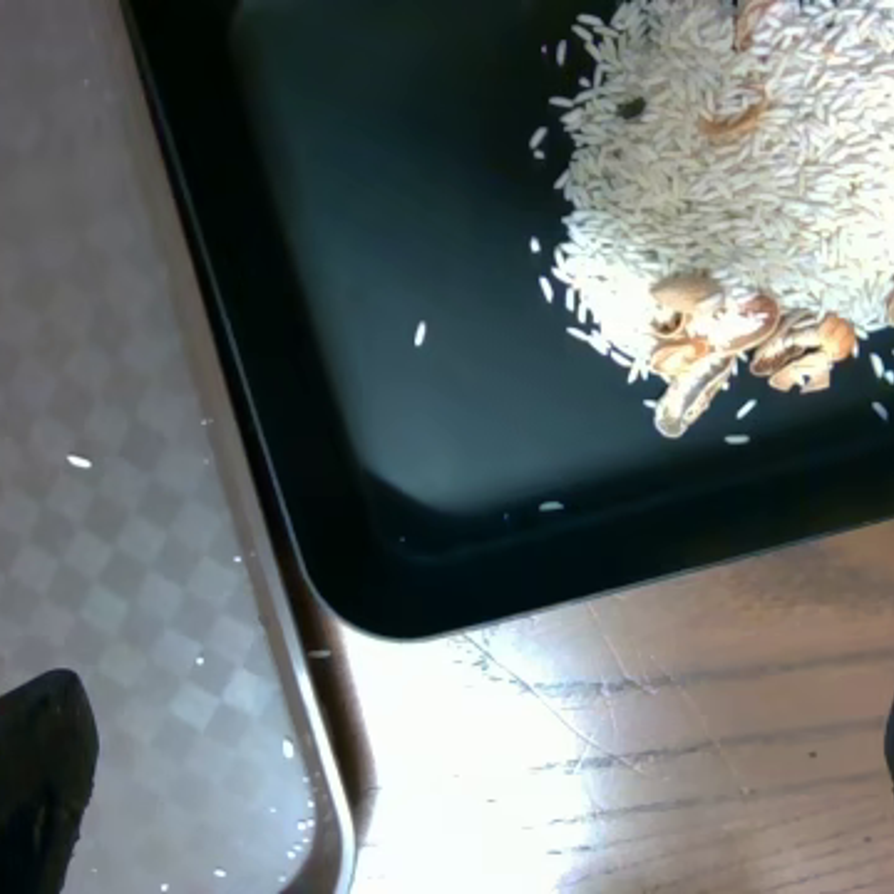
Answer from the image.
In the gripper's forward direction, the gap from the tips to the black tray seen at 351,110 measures 167 mm.
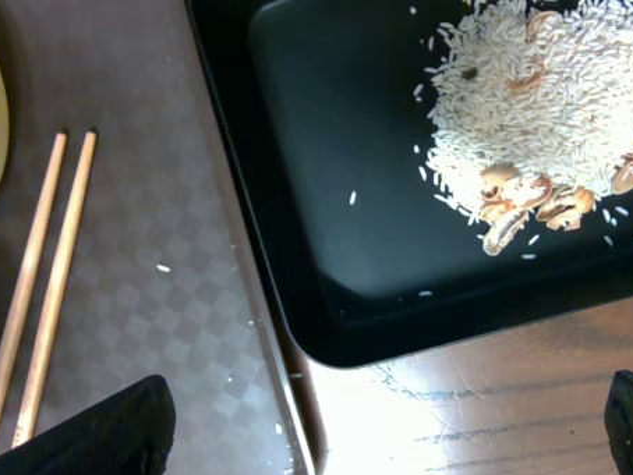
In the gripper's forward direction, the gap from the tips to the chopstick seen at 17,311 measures 138 mm.
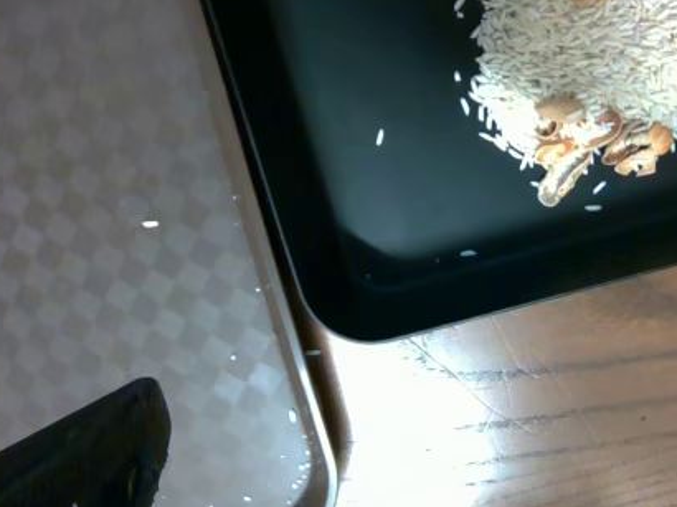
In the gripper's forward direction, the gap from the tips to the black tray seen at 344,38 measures 159 mm.
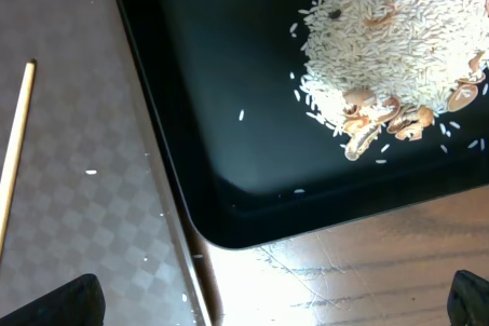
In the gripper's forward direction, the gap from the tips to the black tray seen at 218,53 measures 159 mm.
